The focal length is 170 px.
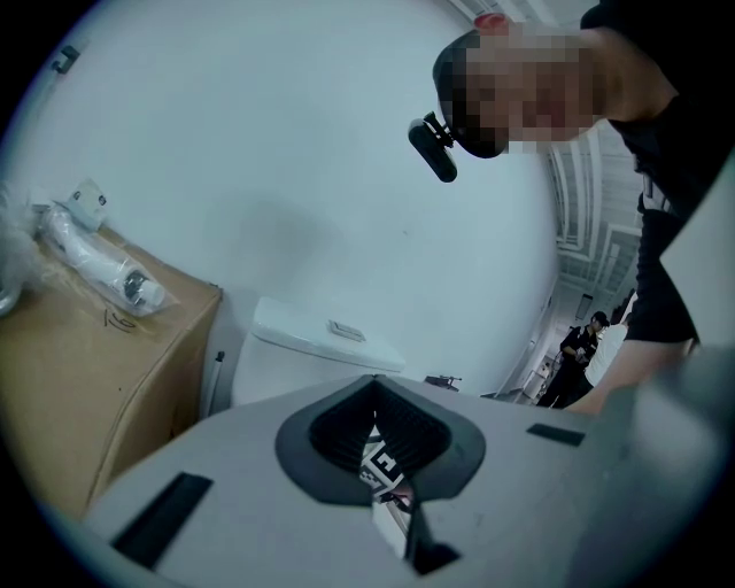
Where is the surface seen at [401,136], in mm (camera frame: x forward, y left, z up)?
(437, -103, 500)

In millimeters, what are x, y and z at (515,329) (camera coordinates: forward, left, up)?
(1407, -1453, -366)

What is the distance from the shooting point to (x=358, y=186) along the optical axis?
1.441 ft

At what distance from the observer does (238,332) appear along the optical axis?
0.40 meters

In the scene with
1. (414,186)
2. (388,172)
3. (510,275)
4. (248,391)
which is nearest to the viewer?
(248,391)

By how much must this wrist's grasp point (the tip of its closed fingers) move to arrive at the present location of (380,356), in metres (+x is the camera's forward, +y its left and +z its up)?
(0.264, -0.018, -0.091)

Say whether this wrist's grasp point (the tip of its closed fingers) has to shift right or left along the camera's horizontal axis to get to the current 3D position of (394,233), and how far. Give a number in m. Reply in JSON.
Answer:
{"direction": "right", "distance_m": 0.073}

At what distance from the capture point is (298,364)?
0.928ft

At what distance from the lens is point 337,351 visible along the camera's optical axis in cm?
30.8

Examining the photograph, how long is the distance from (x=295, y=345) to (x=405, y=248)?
1.477ft

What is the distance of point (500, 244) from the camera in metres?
0.84

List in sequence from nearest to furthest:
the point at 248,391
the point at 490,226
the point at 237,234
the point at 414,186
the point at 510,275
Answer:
1. the point at 248,391
2. the point at 237,234
3. the point at 414,186
4. the point at 490,226
5. the point at 510,275

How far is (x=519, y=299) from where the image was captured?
1.24 meters

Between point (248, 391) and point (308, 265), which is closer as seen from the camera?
point (248, 391)

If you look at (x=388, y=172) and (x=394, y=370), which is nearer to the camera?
(x=394, y=370)

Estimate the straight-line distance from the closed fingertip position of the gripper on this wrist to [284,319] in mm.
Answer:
241

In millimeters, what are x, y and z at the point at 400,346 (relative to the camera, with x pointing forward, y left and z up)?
(688, -129, -222)

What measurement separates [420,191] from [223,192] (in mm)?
573

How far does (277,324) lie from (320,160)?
1.349ft

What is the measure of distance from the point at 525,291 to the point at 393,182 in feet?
5.26

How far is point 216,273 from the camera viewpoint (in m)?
0.34

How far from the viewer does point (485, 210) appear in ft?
2.31

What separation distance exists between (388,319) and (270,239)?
456 millimetres

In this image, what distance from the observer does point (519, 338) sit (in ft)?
5.32

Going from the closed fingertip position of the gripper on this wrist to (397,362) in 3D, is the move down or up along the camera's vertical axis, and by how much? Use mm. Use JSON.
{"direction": "down", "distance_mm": 116}

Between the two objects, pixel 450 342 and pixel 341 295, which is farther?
pixel 450 342

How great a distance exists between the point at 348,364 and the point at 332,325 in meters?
0.09
